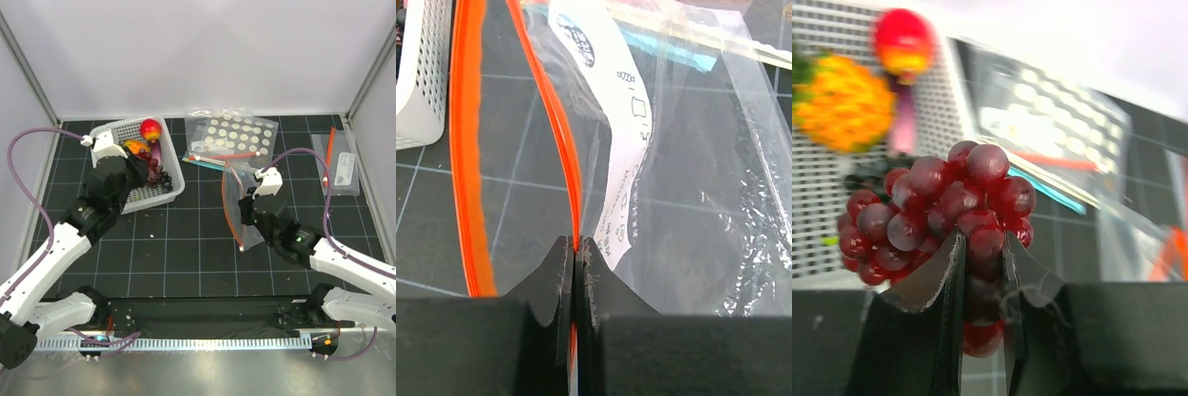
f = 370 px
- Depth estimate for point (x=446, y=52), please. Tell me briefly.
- Around 14.5 in.
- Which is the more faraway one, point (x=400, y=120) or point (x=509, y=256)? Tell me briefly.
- Point (x=509, y=256), it's more distant.
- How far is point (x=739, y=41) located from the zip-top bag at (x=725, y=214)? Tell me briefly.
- Around 6.2 in.
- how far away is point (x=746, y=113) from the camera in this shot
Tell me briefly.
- About 12.3 in.
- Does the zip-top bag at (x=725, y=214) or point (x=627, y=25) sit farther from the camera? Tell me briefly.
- Point (x=627, y=25) is further.
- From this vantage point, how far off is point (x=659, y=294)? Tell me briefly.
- Roughly 11.1 in from the viewpoint.
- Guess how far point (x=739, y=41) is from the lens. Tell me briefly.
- Close to 13.1 in.
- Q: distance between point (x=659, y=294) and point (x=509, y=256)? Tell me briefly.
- They're about 5.1 in apart.
